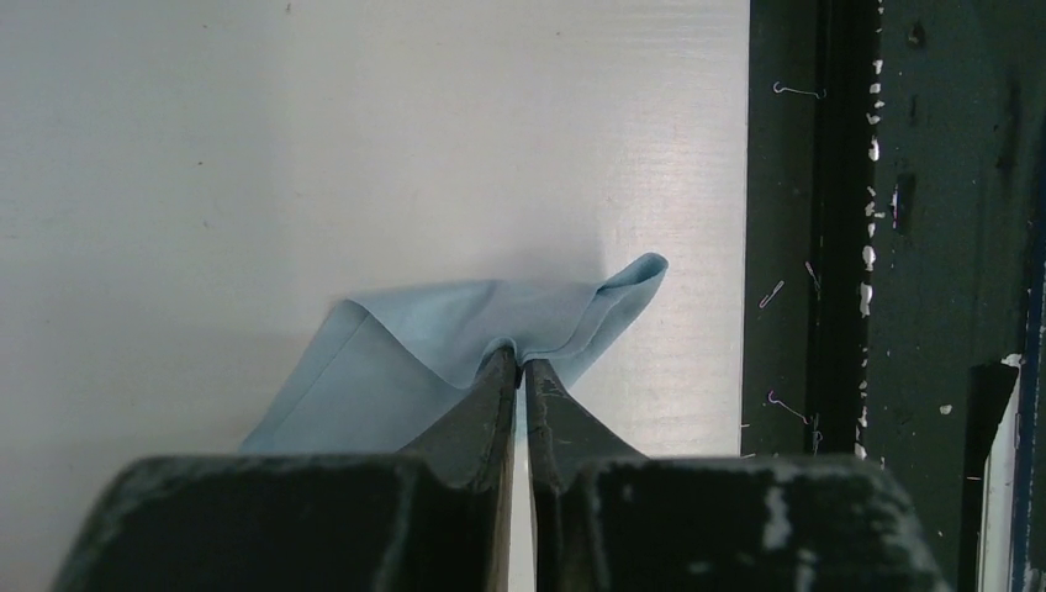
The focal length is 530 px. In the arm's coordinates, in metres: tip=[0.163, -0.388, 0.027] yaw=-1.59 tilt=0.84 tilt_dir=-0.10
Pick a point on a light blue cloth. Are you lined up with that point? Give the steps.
Light blue cloth: pixel (397, 350)
Spot straight below the gripper: (516, 354)
Offset right in the picture ≈ -0.036 m
Offset up in the picture ≈ 0.001 m
Picture right, in the arm's axes = (cos(yaw), sin(yaw)) = (cos(-1.59), sin(-1.59)) = (-0.019, -1.000)
Picture up, in the arm's axes = (-sin(yaw), cos(yaw)) = (1.000, -0.019)
Move = offset right * picture right + offset up * picture up = -0.036 * (-0.019, -1.000) + 0.001 * (1.000, -0.019) = (0.002, 0.036) m
New position = tip + move = (0.163, -0.388) + (0.002, 0.036) = (0.165, -0.352) m
Distance to move = sqrt(0.002^2 + 0.036^2) = 0.036 m
Lined up (within 0.02 m)? 0.036 >= 0.02, so no
